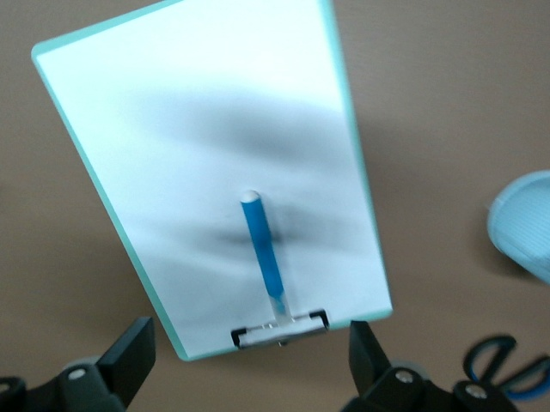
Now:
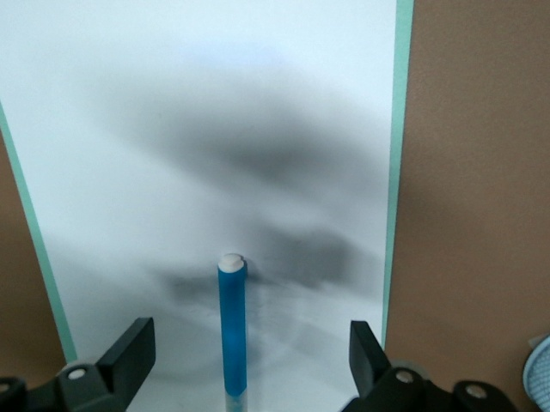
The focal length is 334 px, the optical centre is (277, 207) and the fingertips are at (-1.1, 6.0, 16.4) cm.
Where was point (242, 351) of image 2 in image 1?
[274, 262]
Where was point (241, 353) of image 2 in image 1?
[273, 263]
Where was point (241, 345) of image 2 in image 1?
[272, 257]
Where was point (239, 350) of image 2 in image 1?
[271, 261]
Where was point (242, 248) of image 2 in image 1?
[255, 185]
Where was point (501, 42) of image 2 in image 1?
out of view
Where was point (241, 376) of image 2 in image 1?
[277, 280]
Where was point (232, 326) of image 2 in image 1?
[261, 242]
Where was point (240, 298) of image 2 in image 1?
[262, 221]
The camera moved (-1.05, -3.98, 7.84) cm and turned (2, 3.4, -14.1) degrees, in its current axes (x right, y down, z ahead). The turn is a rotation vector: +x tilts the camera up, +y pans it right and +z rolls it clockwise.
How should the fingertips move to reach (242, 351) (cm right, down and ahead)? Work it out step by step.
In image 1: (274, 262)
Lens distortion: small
Without the rotation = (274, 262) rotated by (-2, -3.4, 14.1) degrees = (239, 269)
Parallax in y = 269 − 351 = -82 px
Pixels from centre = 269 − 207 = 62 px
Depth = (focal length × move down − pixels from centre × move ahead) / parallax = (334 × (-3.98) − 62 × 7.84) / (-82) = (-1329.32 − 486.08) / (-82) = -1815.4 / (-82) = 22.1 cm
Right of the camera = (x − centre x) × depth / focal length = (242 − 277) × 22.1 / 334 = -2.3 cm
Down from the camera = (y − centre y) × depth / focal length = (351 − 207) × 22.1 / 334 = 9.5 cm
From the fingertips = (right, down, depth) − fingertips = (-2.3, 9.5, 22.1) − (-1.1, 6.0, 16.4) = (-1.2, 3.5, 5.7) cm
Between the fingers? no
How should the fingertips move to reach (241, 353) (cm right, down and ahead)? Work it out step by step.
In image 1: (273, 263)
Lens distortion: small
Without the rotation = (273, 263) rotated by (-2, -3.4, 14.1) degrees = (238, 270)
Parallax in y = 270 − 353 = -83 px
Pixels from centre = 270 − 207 = 63 px
Depth = (focal length × move down − pixels from centre × move ahead) / parallax = (334 × (-3.98) − 63 × 7.84) / (-83) = (-1329.32 − 493.92) / (-83) = -1823.24 / (-83) = 22.0 cm
Right of the camera = (x − centre x) × depth / focal length = (241 − 277) × 22.0 / 334 = -2.4 cm
Down from the camera = (y − centre y) × depth / focal length = (353 − 207) × 22.0 / 334 = 9.6 cm
From the fingertips = (right, down, depth) − fingertips = (-2.4, 9.6, 22.0) − (-1.1, 6.0, 16.4) = (-1.3, 3.6, 5.6) cm
Between the fingers? no
